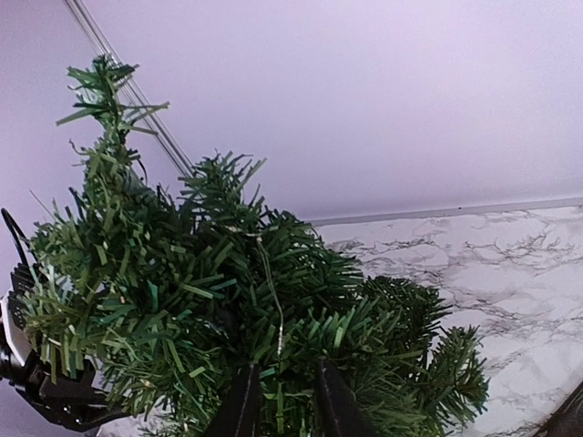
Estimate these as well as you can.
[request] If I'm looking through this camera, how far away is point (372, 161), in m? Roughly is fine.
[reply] 0.59 metres
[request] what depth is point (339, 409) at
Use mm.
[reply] 66 millimetres
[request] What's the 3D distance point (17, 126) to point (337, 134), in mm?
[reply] 701 millimetres
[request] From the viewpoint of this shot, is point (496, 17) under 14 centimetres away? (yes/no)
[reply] no
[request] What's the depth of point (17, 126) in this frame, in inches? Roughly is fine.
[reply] 20 inches
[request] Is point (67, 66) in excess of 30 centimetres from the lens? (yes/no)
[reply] yes
